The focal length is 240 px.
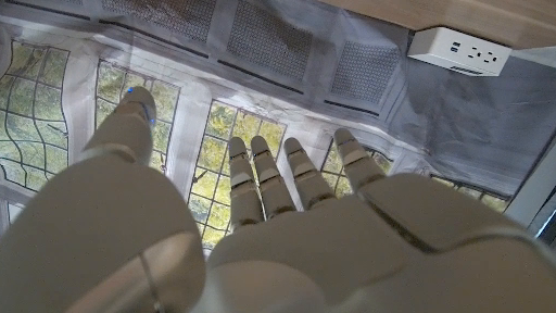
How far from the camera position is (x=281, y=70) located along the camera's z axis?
49.8 centimetres

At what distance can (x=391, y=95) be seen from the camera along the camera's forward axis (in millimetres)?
533

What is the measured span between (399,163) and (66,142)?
2.381ft

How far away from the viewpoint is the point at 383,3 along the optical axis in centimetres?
43.1

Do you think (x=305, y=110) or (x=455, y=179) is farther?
(x=455, y=179)

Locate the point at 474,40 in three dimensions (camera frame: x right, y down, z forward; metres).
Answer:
(0.332, -0.183, 0.462)

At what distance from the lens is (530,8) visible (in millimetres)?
337

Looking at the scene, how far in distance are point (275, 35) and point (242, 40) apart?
69 millimetres

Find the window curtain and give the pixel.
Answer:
(265, 45)

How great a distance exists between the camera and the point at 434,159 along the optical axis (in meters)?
0.56

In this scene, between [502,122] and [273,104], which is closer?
[273,104]

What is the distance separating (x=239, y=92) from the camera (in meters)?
0.47

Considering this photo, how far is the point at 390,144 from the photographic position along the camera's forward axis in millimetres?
560

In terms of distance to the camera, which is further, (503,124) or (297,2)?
(503,124)

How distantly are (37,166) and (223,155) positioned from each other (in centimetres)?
43.6

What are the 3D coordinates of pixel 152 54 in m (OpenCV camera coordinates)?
(-0.239, -0.177, 0.433)

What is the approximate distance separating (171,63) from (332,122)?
353 millimetres

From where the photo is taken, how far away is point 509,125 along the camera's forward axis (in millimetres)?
564
